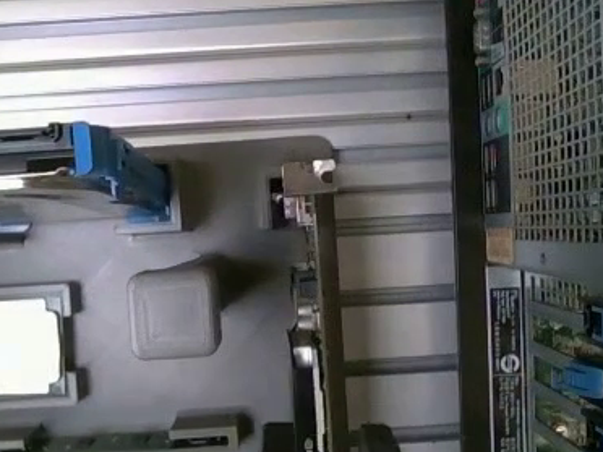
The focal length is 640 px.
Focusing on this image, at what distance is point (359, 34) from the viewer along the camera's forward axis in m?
0.357

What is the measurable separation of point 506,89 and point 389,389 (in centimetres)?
17.0

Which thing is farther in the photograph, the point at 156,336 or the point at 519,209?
the point at 519,209

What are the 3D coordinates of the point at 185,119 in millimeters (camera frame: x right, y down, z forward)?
(-64, -59, 354)

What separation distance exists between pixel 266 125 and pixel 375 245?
9.0 cm

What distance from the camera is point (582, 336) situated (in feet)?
0.773

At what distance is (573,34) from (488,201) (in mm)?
114

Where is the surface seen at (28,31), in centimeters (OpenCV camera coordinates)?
(-15.2, -10.8, 35.2)

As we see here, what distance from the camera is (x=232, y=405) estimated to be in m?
0.345

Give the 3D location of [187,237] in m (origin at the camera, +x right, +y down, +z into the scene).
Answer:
(-0.062, 0.006, 0.347)

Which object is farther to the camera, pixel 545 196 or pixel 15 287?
pixel 15 287

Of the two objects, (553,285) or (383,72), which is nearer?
(553,285)

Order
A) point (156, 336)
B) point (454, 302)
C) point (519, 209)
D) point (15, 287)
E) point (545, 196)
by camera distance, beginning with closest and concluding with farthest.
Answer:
point (156, 336)
point (545, 196)
point (519, 209)
point (15, 287)
point (454, 302)

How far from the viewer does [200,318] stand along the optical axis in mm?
207

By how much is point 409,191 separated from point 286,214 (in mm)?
93

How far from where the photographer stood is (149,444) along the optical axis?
0.325 m

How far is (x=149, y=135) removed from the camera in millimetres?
354

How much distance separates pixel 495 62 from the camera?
316 millimetres

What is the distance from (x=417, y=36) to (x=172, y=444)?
25.5cm

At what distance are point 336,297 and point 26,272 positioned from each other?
0.170 m

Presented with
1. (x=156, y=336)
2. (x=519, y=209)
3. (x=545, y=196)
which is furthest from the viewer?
(x=519, y=209)

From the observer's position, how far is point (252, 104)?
355 millimetres

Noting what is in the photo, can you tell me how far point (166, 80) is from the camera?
35.4 centimetres
